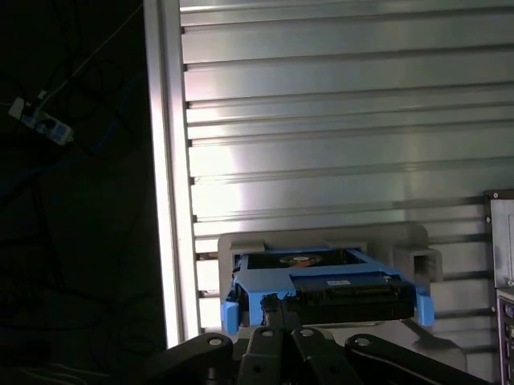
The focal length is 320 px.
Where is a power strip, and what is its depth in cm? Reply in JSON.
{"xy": [38, 120], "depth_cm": 109.2}
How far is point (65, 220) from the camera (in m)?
1.13
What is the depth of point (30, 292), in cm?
113.2
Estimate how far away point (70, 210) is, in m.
1.13
